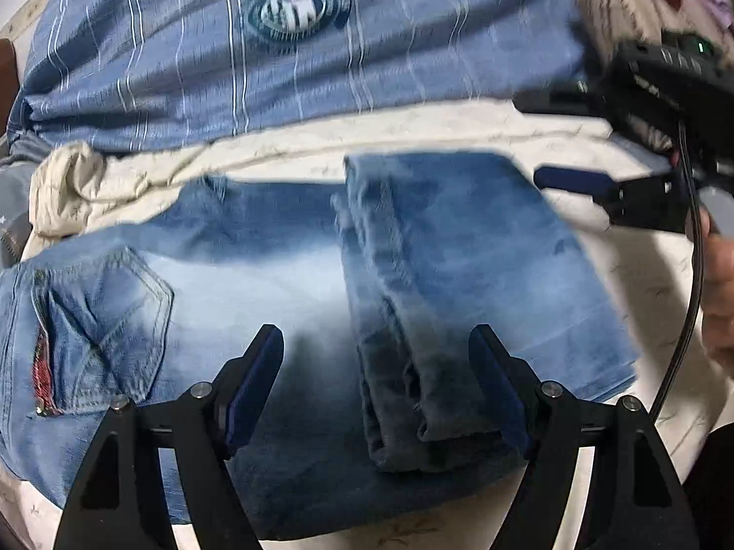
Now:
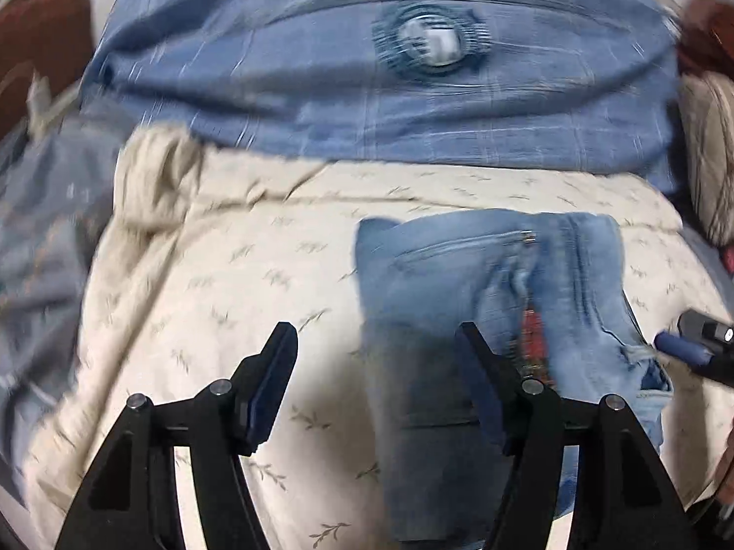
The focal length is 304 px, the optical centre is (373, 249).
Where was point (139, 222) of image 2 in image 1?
[48, 229]
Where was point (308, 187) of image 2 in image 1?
[188, 169]
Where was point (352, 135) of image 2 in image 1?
[227, 114]
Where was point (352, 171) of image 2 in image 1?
[227, 145]
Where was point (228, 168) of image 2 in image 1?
[122, 170]
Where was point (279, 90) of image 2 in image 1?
[161, 90]
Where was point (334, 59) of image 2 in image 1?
[200, 50]
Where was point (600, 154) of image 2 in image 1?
[495, 79]
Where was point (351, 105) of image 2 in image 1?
[223, 88]
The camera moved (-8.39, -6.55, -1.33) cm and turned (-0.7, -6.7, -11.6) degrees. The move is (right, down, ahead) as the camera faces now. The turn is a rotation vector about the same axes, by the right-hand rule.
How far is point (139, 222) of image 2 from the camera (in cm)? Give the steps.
In image 1: (48, 229)
Lens distortion: too large to triangulate
Depth ≈ 23.5 cm
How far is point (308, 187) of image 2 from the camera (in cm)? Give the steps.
In image 1: (188, 169)
Lens distortion: too large to triangulate
Depth ≈ 33.1 cm
